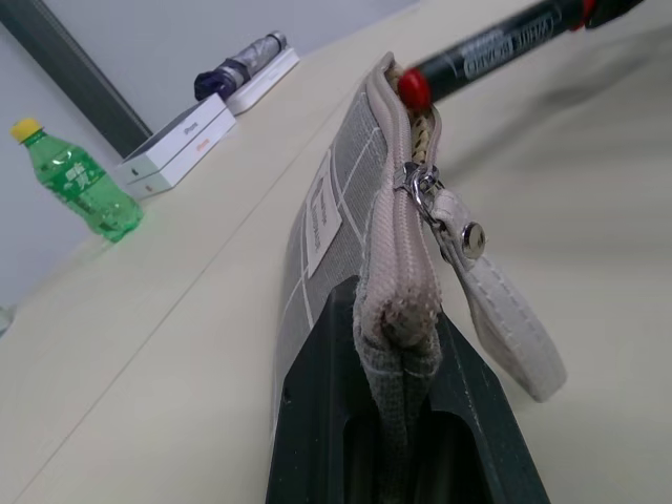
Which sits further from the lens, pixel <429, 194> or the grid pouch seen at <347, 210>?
The grid pouch seen at <347, 210>, by depth.
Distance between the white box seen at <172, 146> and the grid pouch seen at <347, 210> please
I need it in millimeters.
474mm or so.
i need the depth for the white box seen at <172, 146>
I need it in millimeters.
537mm, roughly.
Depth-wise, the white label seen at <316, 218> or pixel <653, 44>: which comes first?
It looks like the white label seen at <316, 218> is nearer.
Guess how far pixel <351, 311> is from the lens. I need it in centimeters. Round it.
8cm from the camera.
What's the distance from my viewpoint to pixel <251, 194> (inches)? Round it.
15in, roughly.
